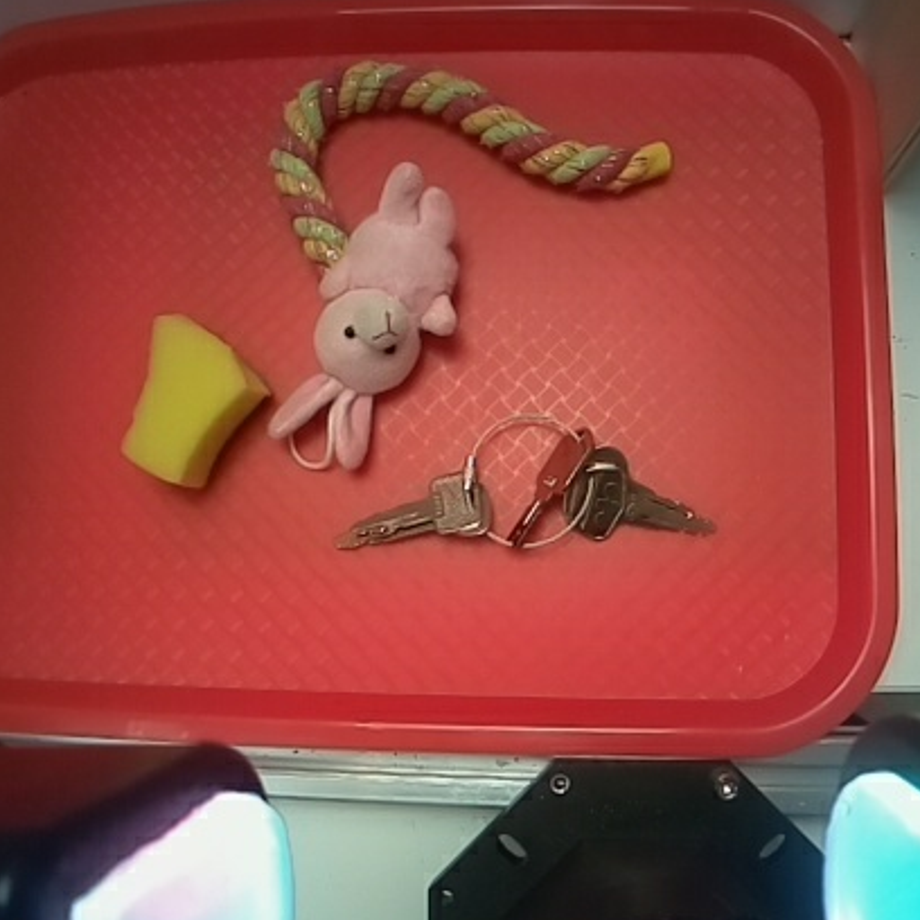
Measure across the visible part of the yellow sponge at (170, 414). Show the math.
Actual size ~ 6.3 cm
Edges: (135, 464), (222, 344)
Apparent size = sqrt((222 - 135)**2 + (464 - 344)**2) = 148 px
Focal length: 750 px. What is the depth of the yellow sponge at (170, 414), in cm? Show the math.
Depth = focal length * actual size / apparent size = 750 * 6.3 / 148 = 31.9 cm
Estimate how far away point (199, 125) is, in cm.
34.1
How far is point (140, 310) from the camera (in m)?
0.334
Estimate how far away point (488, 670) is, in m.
0.318
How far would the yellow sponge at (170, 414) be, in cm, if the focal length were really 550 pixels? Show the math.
Depth = focal length * actual size / apparent size = 550 * 6.3 / 148 = 23.4 cm
